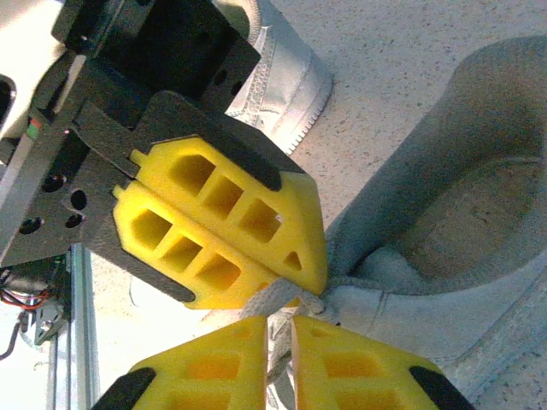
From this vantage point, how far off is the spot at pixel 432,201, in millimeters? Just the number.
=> 160
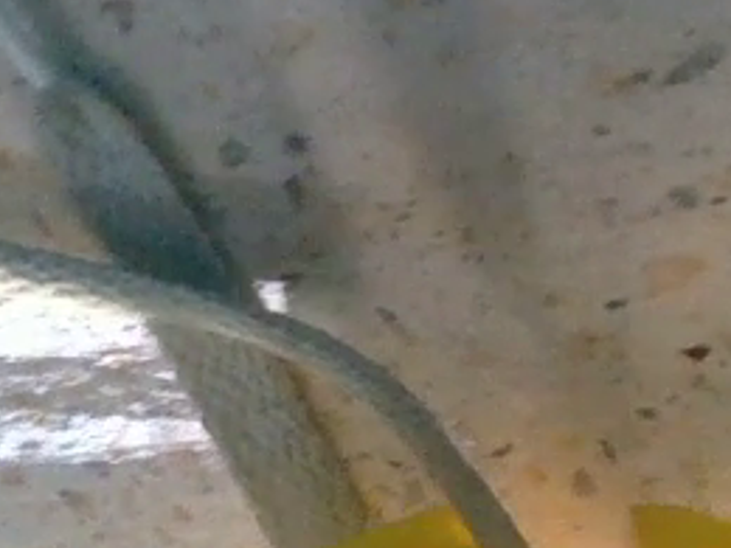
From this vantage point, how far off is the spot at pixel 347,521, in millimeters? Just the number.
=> 98
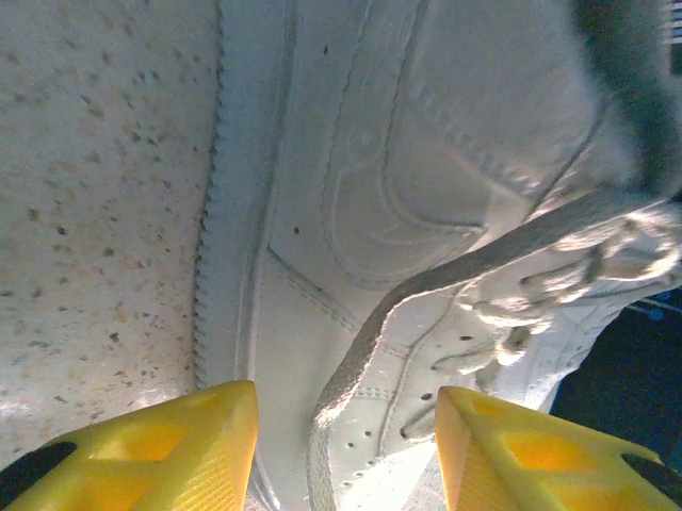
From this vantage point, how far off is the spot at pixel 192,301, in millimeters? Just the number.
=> 138
